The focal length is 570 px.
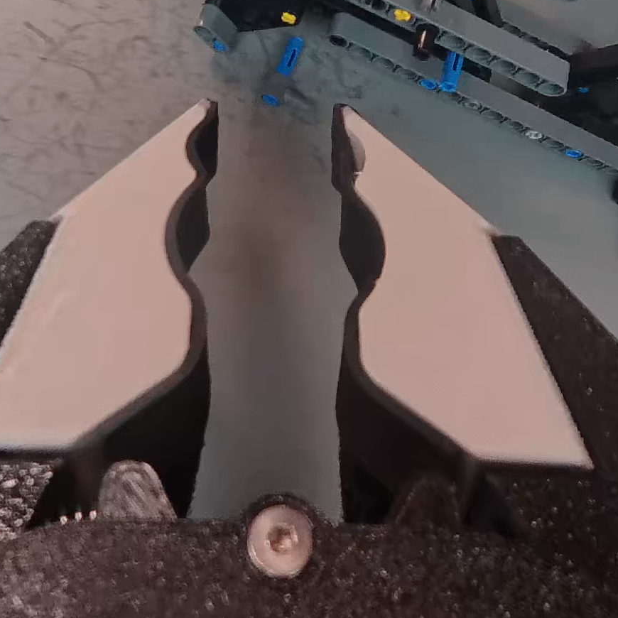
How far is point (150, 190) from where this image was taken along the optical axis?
99mm

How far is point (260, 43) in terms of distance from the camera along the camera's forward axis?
170 millimetres

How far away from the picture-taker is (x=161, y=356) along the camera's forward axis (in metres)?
0.08

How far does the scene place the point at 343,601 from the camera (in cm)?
5.6

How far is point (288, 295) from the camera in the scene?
6.80 inches

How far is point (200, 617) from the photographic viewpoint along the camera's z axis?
0.177 feet

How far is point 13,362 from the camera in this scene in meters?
0.07
